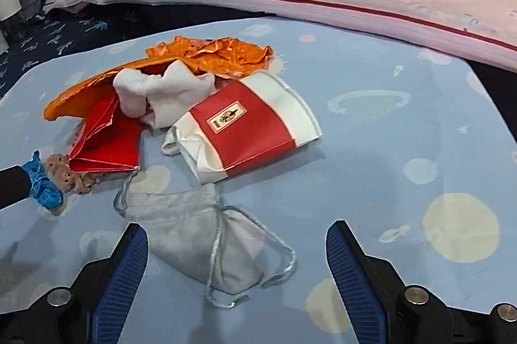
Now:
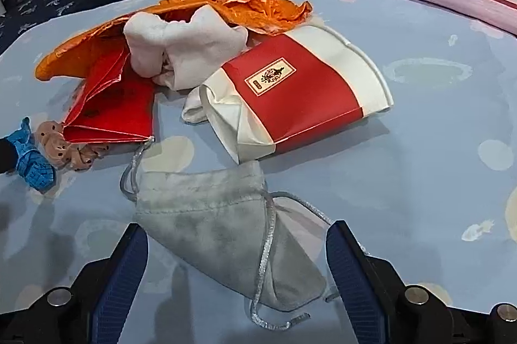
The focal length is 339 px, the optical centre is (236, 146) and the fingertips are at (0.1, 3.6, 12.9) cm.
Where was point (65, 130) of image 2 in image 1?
[70, 162]
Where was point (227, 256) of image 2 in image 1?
[189, 253]
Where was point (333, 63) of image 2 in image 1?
[273, 105]
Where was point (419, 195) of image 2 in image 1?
[343, 207]
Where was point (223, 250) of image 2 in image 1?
[186, 249]
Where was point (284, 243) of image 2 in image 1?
[231, 244]
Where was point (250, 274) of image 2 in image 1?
[205, 266]
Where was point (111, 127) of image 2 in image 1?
[106, 159]
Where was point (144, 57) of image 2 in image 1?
[131, 103]
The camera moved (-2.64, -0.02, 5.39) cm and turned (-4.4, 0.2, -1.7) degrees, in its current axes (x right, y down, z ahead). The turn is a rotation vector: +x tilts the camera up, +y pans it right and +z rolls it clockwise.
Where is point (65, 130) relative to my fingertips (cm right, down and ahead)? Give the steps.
Same point in image 1: (70, 162)
Lens distortion: too large to triangulate
Estimated depth: about 18.0 cm
Right of the camera: about -10.0 cm
Down from the camera: about -0.9 cm
Offset = (right, down, depth) - fingertips = (-10.0, -0.9, 18.0) - (0.1, 3.6, 12.9) = (-10.1, -4.5, 5.1) cm
Between the fingers? no
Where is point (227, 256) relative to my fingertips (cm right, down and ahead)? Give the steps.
Same point in image 1: (189, 253)
Lens distortion: small
Corrected for the turn = (189, 253) rotated by (4.4, -0.2, 1.7) degrees = (186, 224)
Parallax in x = 186 - 227 = -41 px
Pixels from centre = 186 - 236 = -50 px
Depth = (focal length * move right - pixels from centre * move ahead) / parallax = (339 * (-2.64) - (-50) * 5.39) / (-41) = (-894.96 - (-269.5)) / (-41) = -625.46 / (-41) = 15.3 cm
Right of the camera: about -0.4 cm
Down from the camera: about 5.1 cm
Offset = (right, down, depth) - fingertips = (-0.4, 5.1, 15.3) - (0.1, 3.6, 12.9) = (-0.5, 1.5, 2.4) cm
Between the fingers? no
